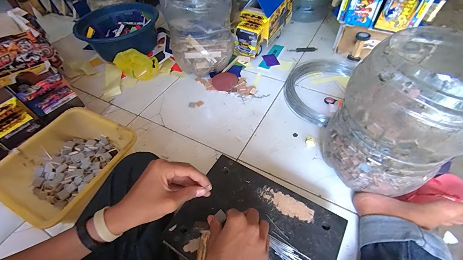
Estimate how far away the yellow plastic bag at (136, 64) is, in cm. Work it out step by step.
Edges: (115, 56), (158, 73)
Physical span ~ 18.5 cm
Apparent span = sqrt((158 - 115)**2 + (73 - 56)**2) = 46 px
Focal length ~ 220 px
Distance = focal length * physical span / apparent span = 220 * 18.5 / 46 = 88.5 cm
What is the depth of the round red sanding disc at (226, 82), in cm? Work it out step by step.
Edges: (211, 80), (238, 80)
Physical span ~ 10.5 cm
Apparent span = 238 - 211 = 27 px
Distance = focal length * physical span / apparent span = 220 * 10.5 / 27 = 85.6 cm
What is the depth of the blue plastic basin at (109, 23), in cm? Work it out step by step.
Edges: (73, 33), (158, 15)
Physical span ~ 41.3 cm
Apparent span = sqrt((158 - 73)**2 + (33 - 15)**2) = 87 px
Distance = focal length * physical span / apparent span = 220 * 41.3 / 87 = 104.4 cm
